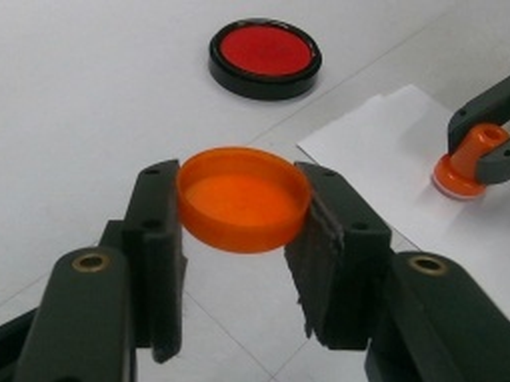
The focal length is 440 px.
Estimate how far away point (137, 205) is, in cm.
9.2
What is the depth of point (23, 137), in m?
0.227
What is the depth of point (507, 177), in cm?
19.6
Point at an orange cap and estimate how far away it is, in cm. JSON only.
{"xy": [455, 173], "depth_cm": 21.5}
